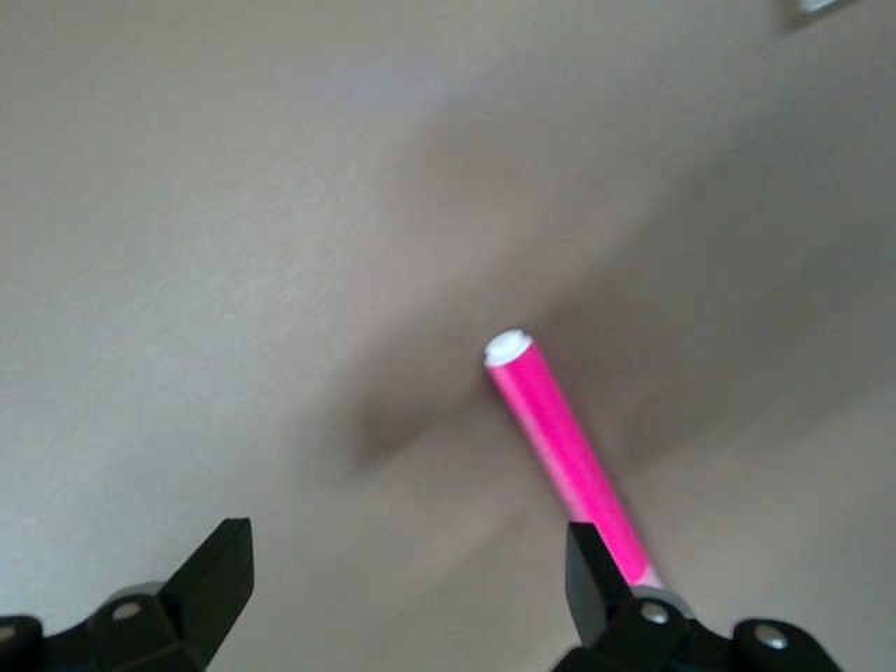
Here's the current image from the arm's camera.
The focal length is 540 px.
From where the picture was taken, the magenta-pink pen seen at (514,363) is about 17.1 centimetres away.
